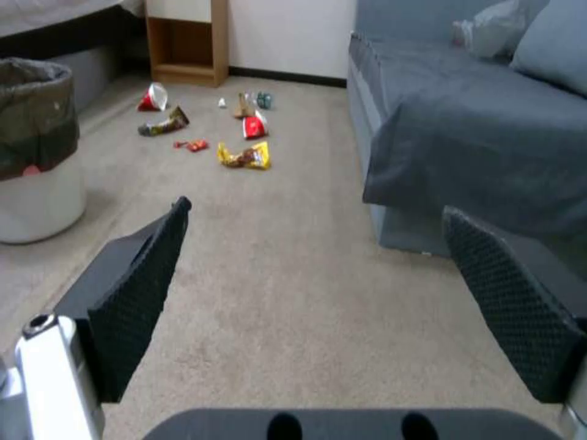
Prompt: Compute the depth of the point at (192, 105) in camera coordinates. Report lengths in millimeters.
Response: 1495 mm.

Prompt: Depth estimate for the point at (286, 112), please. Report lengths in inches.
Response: 60.4 in.

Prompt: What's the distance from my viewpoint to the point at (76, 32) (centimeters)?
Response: 124.1 cm.

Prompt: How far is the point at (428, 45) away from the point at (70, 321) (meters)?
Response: 1.476 m.

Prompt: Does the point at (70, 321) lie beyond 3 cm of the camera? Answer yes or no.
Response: Yes.

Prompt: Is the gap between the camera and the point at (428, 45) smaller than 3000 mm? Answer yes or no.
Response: Yes.

